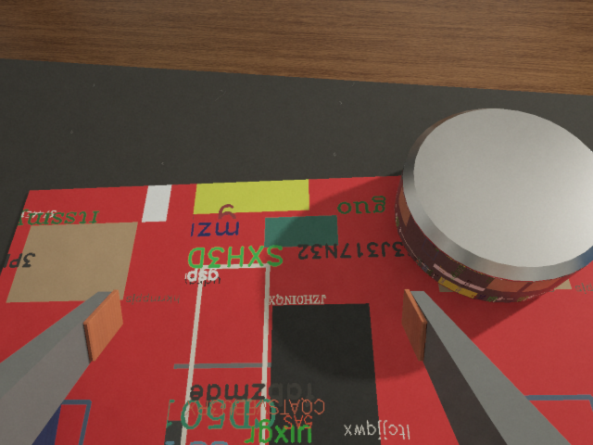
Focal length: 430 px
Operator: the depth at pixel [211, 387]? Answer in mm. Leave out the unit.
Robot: 179
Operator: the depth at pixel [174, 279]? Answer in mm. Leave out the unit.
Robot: 203
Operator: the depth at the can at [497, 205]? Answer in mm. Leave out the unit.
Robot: 170
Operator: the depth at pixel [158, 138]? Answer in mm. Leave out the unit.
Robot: 246
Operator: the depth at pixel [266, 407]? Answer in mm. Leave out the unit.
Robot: 174
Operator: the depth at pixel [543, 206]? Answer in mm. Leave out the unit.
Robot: 169
